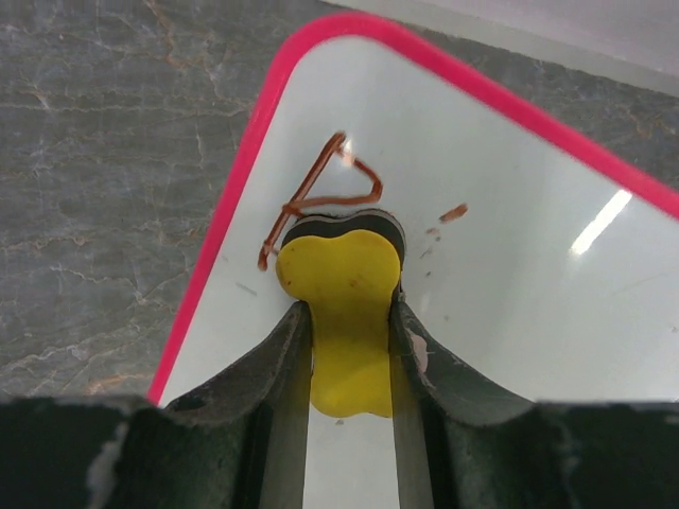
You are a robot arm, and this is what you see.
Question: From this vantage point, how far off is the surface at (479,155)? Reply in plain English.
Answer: Close to 13.5 cm.

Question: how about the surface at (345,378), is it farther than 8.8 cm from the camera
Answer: yes

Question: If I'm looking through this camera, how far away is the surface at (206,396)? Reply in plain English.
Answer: I'd say 7.7 cm.

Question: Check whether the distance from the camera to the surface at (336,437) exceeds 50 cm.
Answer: no

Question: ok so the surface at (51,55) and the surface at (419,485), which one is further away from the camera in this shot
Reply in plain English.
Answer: The surface at (51,55) is deeper.

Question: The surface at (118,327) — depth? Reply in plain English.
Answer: Estimated at 29.1 cm.

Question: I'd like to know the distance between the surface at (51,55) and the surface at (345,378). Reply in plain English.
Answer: ~30.2 cm

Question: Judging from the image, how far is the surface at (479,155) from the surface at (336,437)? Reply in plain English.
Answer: About 14.1 cm.

